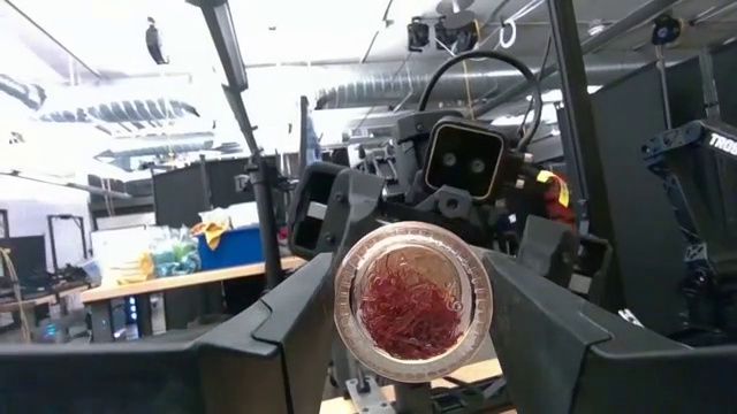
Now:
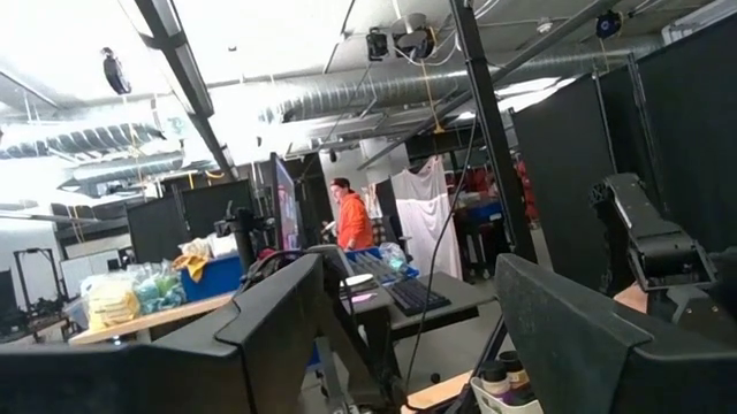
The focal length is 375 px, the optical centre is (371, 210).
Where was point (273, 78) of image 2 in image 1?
[310, 64]
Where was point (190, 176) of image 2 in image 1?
[219, 157]
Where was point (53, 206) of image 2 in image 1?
[89, 177]
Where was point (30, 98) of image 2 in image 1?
[75, 65]
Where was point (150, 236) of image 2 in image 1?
[173, 204]
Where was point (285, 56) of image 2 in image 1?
[323, 41]
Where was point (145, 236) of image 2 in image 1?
[168, 203]
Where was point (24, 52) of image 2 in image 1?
[74, 17]
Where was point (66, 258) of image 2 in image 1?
[96, 229]
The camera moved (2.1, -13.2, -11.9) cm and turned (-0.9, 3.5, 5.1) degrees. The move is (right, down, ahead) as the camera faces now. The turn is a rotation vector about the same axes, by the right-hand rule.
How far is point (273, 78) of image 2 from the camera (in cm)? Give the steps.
Same point in image 1: (310, 64)
Lens distortion: small
With the camera's turn undone = (310, 64) rotated by (0.9, -3.5, -5.1) degrees = (272, 62)
Shift in y = 62 - 78 = -16 px
Pixels from centre = 62 - 210 = -148 px
Depth = (focal length × move down - pixels from centre × move ahead) / shift = (375 × (-13.2) - (-148) × (-11.9)) / (-16) = (-4950 - 1761.2) / (-16) = -6711.2 / (-16) = 419.4 cm
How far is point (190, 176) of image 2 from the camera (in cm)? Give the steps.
Same point in image 1: (219, 157)
Lens distortion: small
With the camera's turn undone = (219, 157) rotated by (0.9, -3.5, -5.1) degrees = (187, 165)
Shift in y = 165 - 176 = -11 px
Pixels from centre = 165 - 210 = -45 px
Depth = (focal length × move down - pixels from centre × move ahead) / shift = (375 × (-13.2) - (-45) × (-11.9)) / (-11) = (-4950 - 535.5) / (-11) = -5485.5 / (-11) = 498.7 cm
